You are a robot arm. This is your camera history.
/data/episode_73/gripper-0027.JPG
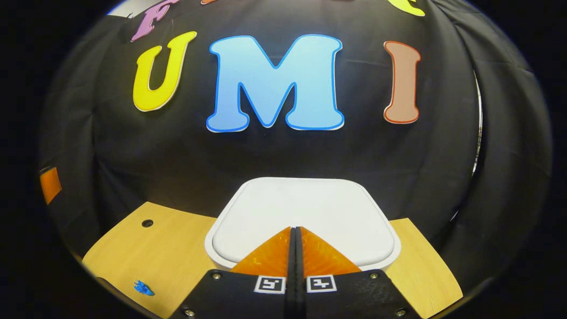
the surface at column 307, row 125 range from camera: 40.9 cm.
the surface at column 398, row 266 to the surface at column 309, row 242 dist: 43.7 cm.
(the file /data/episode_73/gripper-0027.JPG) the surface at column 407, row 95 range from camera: 38.2 cm.
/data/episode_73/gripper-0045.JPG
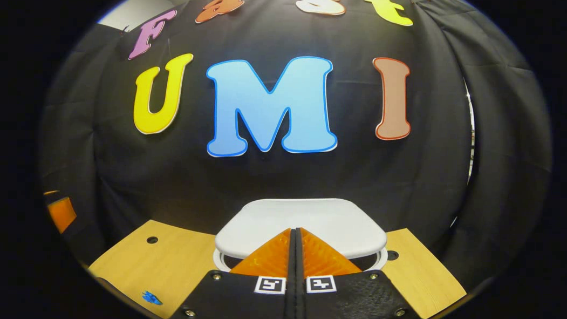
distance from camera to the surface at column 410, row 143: 45.7 cm.
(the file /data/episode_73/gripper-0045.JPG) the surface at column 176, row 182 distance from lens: 49.9 cm.
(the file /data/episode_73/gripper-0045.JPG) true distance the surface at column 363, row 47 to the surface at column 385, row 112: 25.1 cm.
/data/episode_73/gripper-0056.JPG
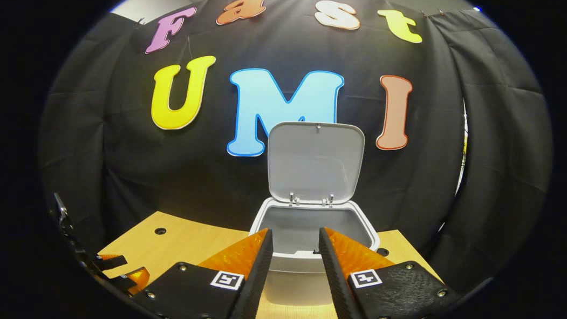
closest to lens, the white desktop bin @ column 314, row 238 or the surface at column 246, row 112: The white desktop bin @ column 314, row 238.
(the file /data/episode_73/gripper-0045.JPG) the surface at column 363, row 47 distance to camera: 38.8 cm.
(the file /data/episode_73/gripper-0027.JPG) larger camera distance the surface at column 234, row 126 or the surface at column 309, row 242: The surface at column 234, row 126.
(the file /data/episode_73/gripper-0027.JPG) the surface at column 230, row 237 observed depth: 14.6 cm.
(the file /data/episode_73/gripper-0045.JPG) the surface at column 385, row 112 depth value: 43.1 cm.
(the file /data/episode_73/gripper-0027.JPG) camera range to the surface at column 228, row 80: 37.6 cm.
